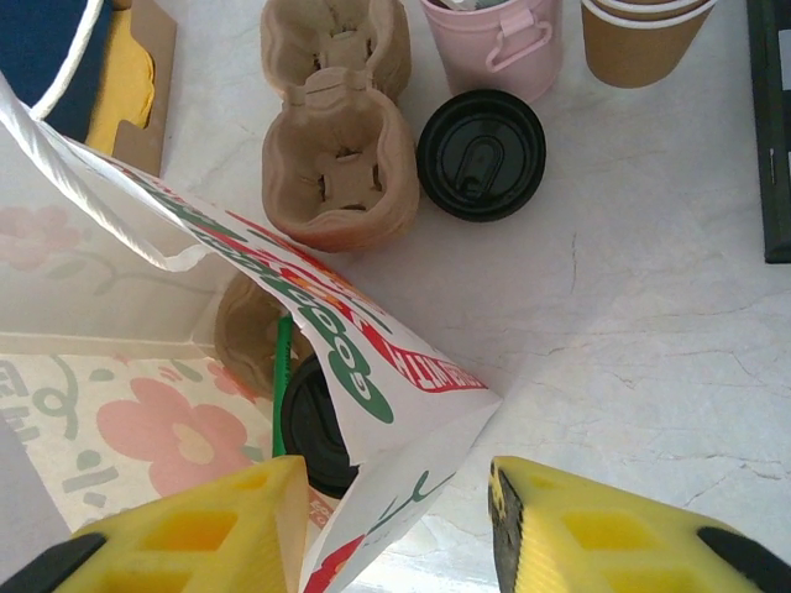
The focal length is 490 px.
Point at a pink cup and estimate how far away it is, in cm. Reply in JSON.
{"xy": [507, 46], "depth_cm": 30.8}
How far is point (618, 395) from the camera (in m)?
0.328
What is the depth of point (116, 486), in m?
0.213
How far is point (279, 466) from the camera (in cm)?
8.4
